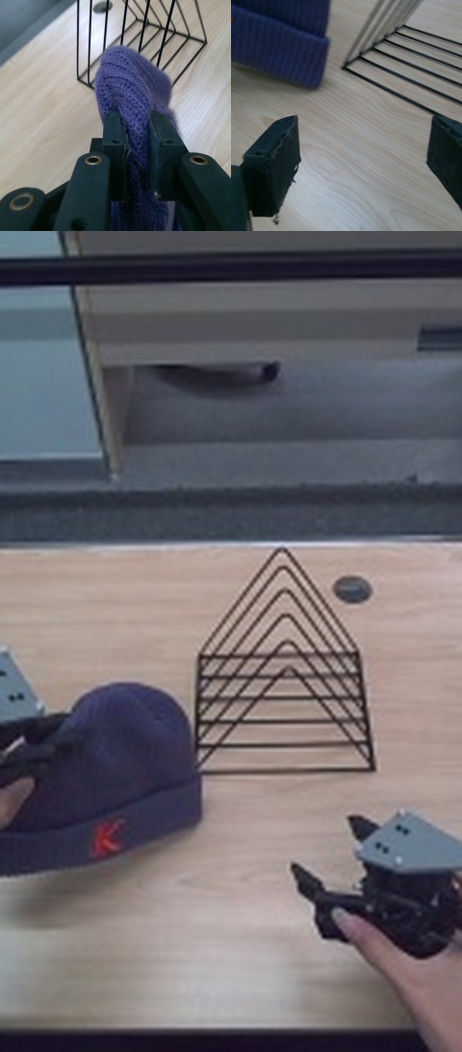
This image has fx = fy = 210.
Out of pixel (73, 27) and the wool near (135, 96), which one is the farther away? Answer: pixel (73, 27)
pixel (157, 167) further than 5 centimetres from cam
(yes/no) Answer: yes
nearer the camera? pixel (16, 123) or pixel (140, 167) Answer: pixel (140, 167)
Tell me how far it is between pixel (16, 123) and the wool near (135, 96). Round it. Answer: approximately 33 centimetres
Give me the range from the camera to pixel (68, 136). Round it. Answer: approximately 34 centimetres
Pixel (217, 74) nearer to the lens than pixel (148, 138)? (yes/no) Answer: no
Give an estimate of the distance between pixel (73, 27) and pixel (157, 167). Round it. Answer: approximately 47 centimetres
